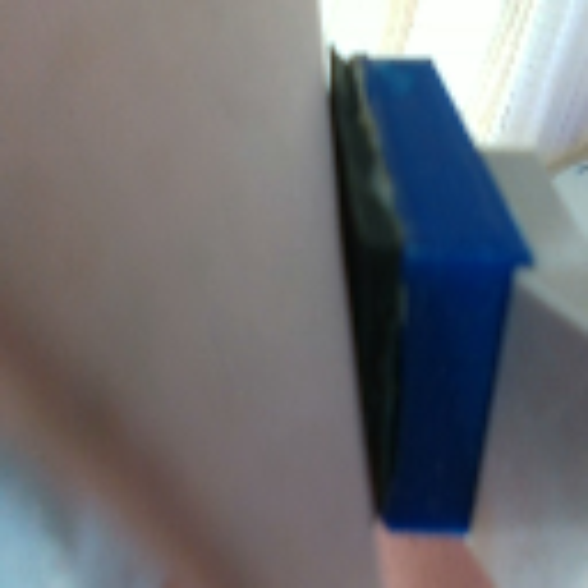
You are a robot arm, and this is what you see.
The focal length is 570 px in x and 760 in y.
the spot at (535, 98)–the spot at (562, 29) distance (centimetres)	4.8
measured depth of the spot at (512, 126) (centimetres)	52.6
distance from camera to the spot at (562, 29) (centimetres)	50.9
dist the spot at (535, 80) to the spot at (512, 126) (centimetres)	3.5
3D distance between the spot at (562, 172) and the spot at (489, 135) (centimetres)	8.1
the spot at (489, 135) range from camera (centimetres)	52.6
